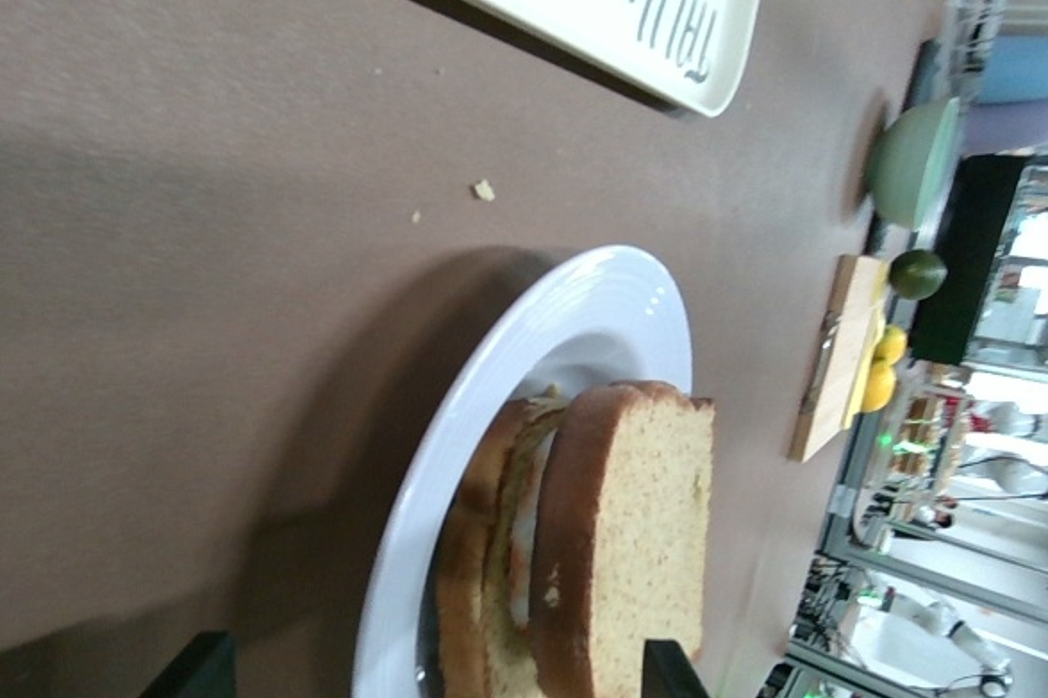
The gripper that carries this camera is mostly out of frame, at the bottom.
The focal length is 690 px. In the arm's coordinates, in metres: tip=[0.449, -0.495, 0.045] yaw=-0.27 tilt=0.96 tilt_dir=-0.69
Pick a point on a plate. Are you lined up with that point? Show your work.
Plate: pixel (602, 318)
Where the gripper would land if lowered straight down: (375, 639)
Offset right in the image ≈ 0.113 m
Offset up in the image ≈ 0.056 m
Image right, in the arm's axes = (cos(yaw), sin(yaw)) = (cos(-0.27), sin(-0.27)) = (0.964, -0.267)
Image up, in the arm's axes = (-sin(yaw), cos(yaw)) = (0.267, 0.964)
Move = offset right × image right + offset up × image up = 0.113 × (0.964, -0.267) + 0.056 × (0.267, 0.964) = (0.124, 0.024) m
Target = tip + move = (0.449, -0.495) + (0.124, 0.024) = (0.573, -0.471) m
Distance to move = √(0.124² + 0.024²) = 0.126 m
Lined up (within 0.02 m)? 0.126 ≥ 0.02, so no
